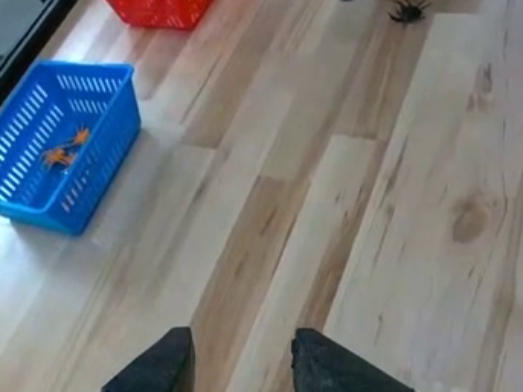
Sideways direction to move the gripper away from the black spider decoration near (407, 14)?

left

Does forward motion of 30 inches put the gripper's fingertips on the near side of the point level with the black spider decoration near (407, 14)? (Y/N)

N

